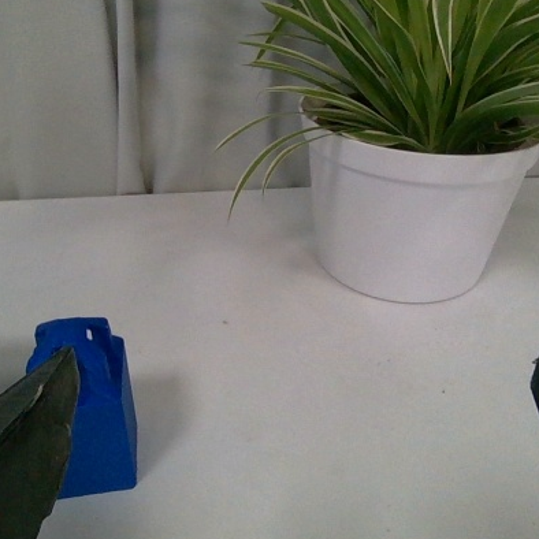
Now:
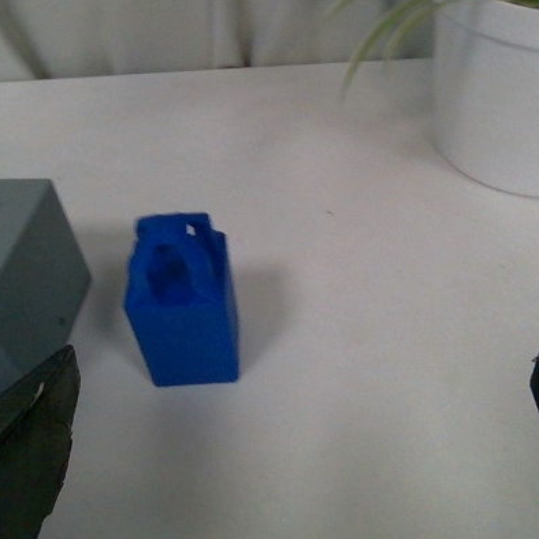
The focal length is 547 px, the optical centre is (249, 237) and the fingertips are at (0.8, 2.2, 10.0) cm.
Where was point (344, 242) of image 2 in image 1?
[237, 349]
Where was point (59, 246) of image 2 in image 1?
out of view
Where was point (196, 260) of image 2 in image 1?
[93, 360]
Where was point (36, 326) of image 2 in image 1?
out of view
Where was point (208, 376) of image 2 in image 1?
[105, 484]
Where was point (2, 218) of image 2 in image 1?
out of view
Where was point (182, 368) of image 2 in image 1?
[77, 475]
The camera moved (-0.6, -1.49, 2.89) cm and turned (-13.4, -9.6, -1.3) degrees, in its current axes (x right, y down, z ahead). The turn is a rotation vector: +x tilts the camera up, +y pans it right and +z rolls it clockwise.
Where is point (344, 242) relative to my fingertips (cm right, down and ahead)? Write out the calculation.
In image 1: (237, 349)
Lens distortion: small
With the camera's turn undone = (237, 349) rotated by (13.4, 9.6, 1.3) degrees = (328, 220)
Shift in y = 220 - 242 = -22 px
Pixels from centre = 220 - 237 = -17 px
Depth = (focal length * move down - pixels from centre * move ahead) / shift = (547 * (-1.49) - (-17) * 2.89) / (-22) = (-815.03 - (-49.13)) / (-22) = -765.9 / (-22) = 34.8 cm
Right of the camera = (x - centre x) * depth / focal length = (344 - 249) * 34.8 / 547 = 6.0 cm
Down from the camera = (y - centre y) * depth / focal length = (242 - 237) * 34.8 / 547 = 0.3 cm
From the fingertips = (right, down, depth) - fingertips = (6.0, 0.3, 34.8) - (0.8, 2.2, 10.0) = (5.2, -1.9, 24.8) cm
Between the fingers? no
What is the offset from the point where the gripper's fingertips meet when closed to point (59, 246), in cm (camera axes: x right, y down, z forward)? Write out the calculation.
In image 1: out of view, so can't triangulate
Estimated depth ~ 30.4 cm
Right of the camera = (x - centre x) * depth / focal length = (59 - 249) * 30.4 / 547 = -10.6 cm
Down from the camera = (y - centre y) * depth / focal length = (246 - 237) * 30.4 / 547 = 0.5 cm
From the fingertips = (right, down, depth) - fingertips = (-10.6, 0.5, 30.4) - (0.8, 2.2, 10.0) = (-11.4, -1.7, 20.4) cm
Between the fingers? no
